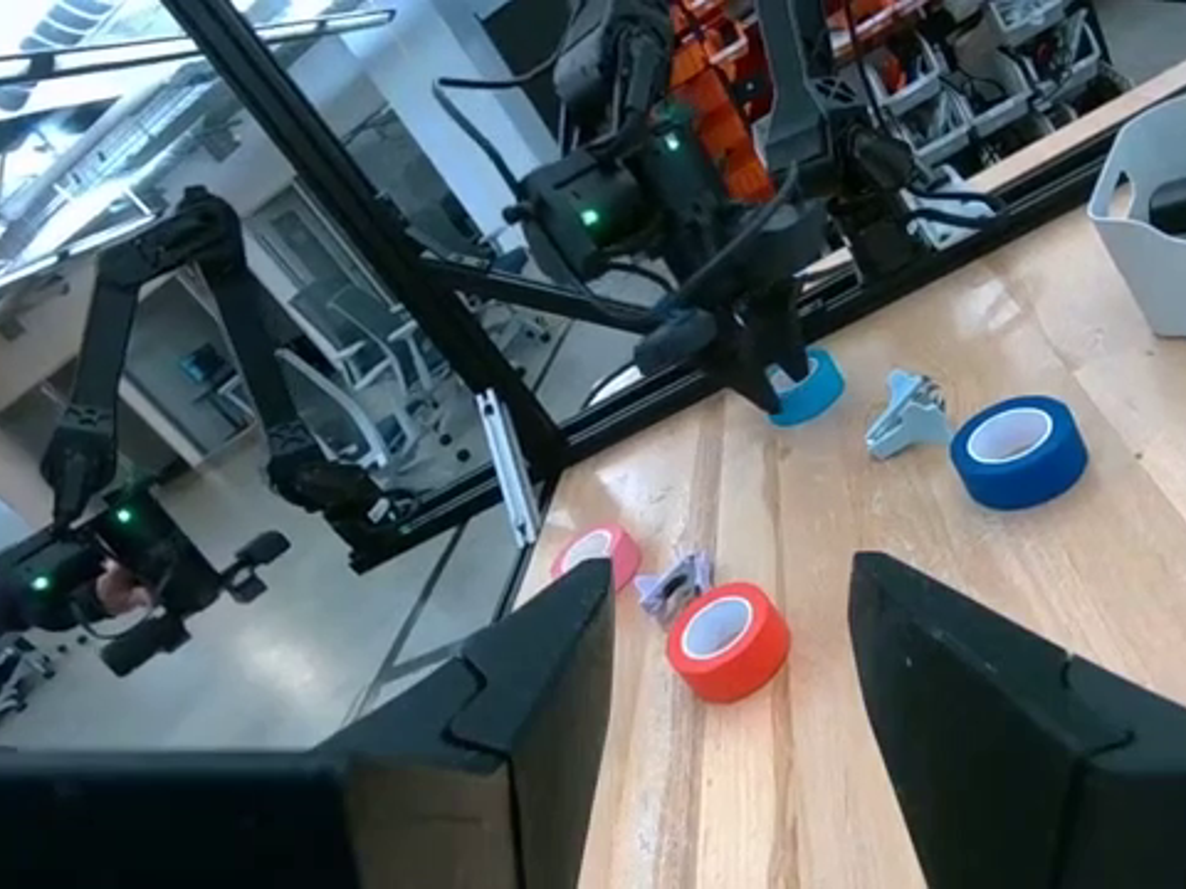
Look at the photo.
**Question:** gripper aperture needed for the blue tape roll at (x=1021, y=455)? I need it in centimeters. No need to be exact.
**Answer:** 6

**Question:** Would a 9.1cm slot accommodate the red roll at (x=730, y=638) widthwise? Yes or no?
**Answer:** Yes.

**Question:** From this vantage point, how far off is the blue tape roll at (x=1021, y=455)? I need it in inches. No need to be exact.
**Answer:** 15

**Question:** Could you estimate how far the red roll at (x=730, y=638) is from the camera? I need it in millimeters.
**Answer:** 424

